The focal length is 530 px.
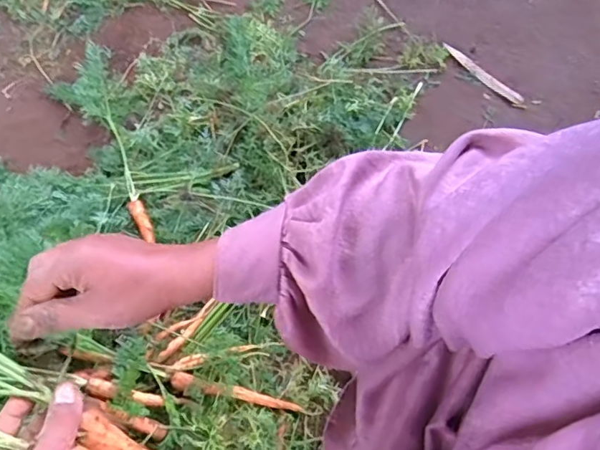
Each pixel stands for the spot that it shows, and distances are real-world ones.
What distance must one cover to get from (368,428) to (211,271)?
212mm

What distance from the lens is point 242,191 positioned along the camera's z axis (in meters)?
0.867

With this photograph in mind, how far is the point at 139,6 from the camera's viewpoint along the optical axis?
111.6 centimetres

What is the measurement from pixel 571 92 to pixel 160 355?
86.5 centimetres

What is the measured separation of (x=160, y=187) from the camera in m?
0.874

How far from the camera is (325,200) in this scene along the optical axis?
14.49 inches

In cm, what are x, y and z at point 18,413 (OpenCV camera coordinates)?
(-18.6, 12.4, 35.6)

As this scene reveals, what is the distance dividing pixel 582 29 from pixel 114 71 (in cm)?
93.4

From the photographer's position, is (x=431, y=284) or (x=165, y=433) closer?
(x=431, y=284)

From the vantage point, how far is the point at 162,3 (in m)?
1.114

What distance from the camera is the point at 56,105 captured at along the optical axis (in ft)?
3.325

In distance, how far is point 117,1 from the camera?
111.6 centimetres

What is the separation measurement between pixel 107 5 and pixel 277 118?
1.743 feet

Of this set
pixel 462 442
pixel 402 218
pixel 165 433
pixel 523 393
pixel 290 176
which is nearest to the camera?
pixel 523 393

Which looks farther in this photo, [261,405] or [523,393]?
[261,405]

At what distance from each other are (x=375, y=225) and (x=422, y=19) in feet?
2.685

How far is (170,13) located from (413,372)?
3.103 ft

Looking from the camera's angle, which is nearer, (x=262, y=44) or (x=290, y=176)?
(x=290, y=176)

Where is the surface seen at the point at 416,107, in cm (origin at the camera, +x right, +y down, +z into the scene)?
(21.7, -21.9, 97.1)

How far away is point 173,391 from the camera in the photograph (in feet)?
2.448

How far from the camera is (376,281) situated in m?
0.379

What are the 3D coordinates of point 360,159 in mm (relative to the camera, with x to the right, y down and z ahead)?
(46, -50, 396)

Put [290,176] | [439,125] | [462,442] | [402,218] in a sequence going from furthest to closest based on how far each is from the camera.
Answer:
[439,125], [290,176], [402,218], [462,442]
